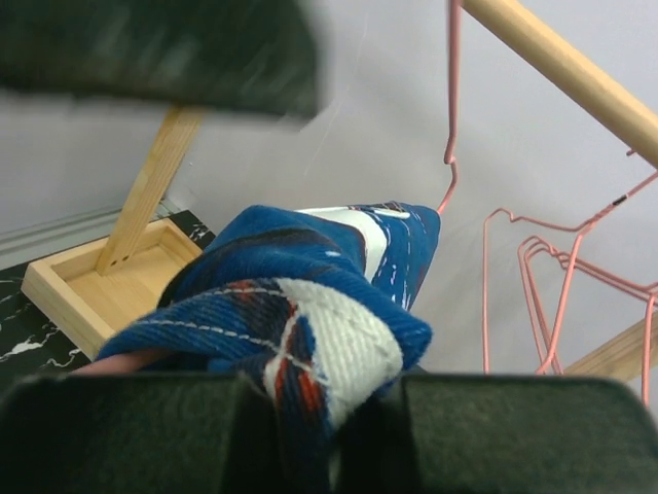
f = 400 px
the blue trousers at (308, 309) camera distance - 72 millimeters
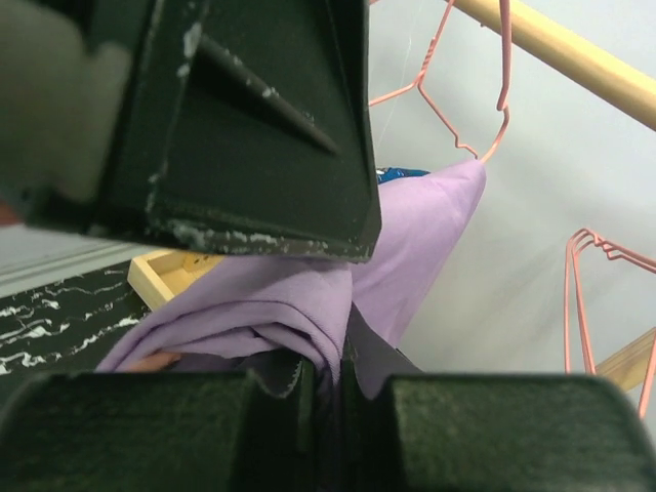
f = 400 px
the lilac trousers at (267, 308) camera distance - 99 millimeters
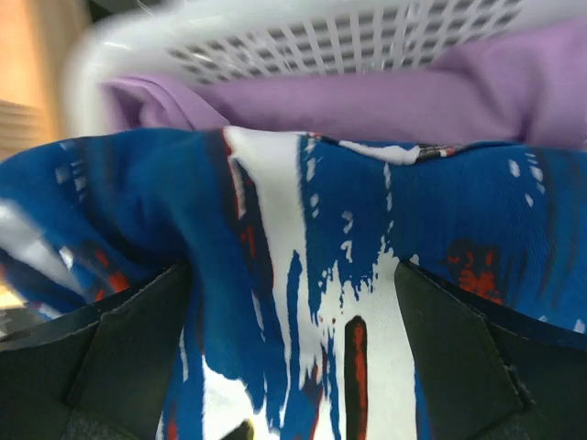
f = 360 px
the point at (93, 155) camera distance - 135 millimeters
